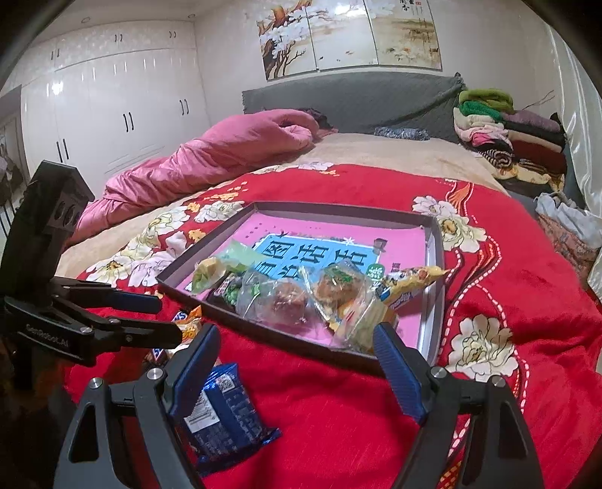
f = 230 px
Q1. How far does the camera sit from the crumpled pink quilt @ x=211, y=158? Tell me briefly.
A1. 0.726m, roughly.

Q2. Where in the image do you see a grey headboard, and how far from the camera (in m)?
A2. x=349, y=98, 1.613m

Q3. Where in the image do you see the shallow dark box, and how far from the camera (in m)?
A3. x=434, y=260, 0.228m

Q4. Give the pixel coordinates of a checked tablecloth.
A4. There isn't a checked tablecloth in this view.

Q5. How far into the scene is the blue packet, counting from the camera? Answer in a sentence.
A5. The camera is 0.123m from the blue packet.

